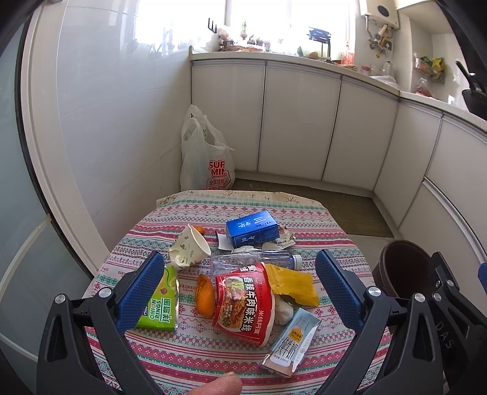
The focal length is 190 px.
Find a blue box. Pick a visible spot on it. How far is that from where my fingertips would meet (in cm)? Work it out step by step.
Where the fingertips would meet: at (239, 249), depth ≈ 13.1 cm
Blue box: at (253, 227), depth ≈ 40.4 cm
Forward = object depth - fingertip depth = 40.4 - 13.1 = 27.3 cm
Right of the fingertips ≈ 2.8 cm
Down from the fingertips ≈ 2.3 cm
Total distance = √(forward² + right² + down²) = √(27.3² + 2.8² + 2.3²) = 27.5 cm
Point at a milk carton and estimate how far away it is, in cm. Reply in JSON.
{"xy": [291, 342], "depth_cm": 21.9}
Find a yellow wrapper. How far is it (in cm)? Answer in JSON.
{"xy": [294, 284], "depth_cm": 27.8}
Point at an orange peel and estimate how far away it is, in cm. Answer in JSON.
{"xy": [204, 296], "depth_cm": 28.8}
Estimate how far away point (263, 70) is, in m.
0.765
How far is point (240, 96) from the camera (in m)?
0.861
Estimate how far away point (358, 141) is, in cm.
87.5
